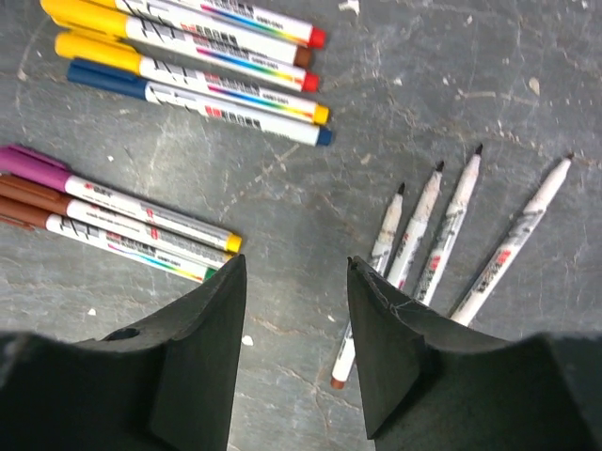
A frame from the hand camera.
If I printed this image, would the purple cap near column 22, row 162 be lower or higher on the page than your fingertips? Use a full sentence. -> In the image, the purple cap near column 22, row 162 appears higher than the fingertips.
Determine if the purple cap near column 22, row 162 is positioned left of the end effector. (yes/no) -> yes
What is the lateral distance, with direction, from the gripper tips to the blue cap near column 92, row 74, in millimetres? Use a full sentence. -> Compared with the fingertips, the blue cap near column 92, row 74 sits off to the side by 104 mm to the left.
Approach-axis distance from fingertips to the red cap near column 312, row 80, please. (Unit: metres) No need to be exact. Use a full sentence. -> Moving straight along its axis, the tool tip reaches the level of the red cap near column 312, row 80 after 0.10 m.
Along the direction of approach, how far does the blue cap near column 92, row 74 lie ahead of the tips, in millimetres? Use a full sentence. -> Looking down the gripper's axis, the fingertips are behind the blue cap near column 92, row 74 by 96 mm.
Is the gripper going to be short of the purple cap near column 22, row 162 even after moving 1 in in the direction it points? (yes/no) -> yes
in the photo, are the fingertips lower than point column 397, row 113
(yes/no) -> Yes.
